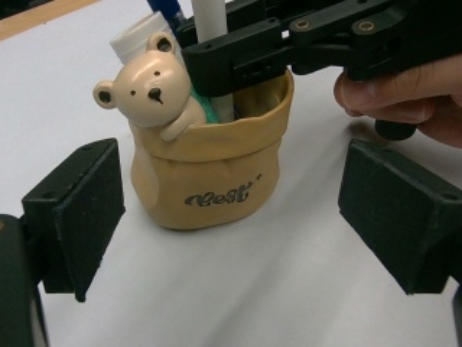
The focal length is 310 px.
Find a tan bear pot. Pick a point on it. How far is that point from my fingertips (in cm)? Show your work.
Where the fingertips would meet: pixel (223, 160), depth ≈ 10.8 cm
Tan bear pot: pixel (205, 175), depth ≈ 14.2 cm
Forward = object depth − fingertip depth = 14.2 − 10.8 = 3.4 cm
Right of the fingertips ≈ -0.6 cm
Down from the fingertips ≈ 0.5 cm
Straight-line distance = √(forward² + right² + down²) = √(3.4² + (-0.6)² + 0.5²) = 3.5 cm
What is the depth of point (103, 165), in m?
0.09
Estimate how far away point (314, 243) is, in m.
0.18
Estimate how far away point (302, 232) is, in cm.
18.1
